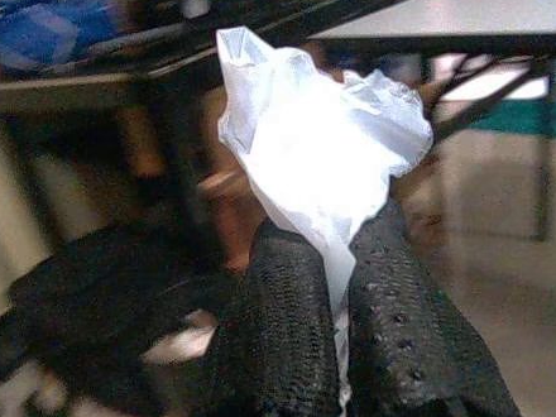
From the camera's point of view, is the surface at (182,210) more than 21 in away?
yep
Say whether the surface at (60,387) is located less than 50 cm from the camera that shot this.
nope
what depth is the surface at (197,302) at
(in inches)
around 39.3 in
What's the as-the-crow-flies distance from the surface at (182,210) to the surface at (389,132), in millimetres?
around 906 mm
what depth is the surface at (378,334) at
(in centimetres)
around 6.3 cm
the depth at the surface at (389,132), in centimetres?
around 9.9 cm
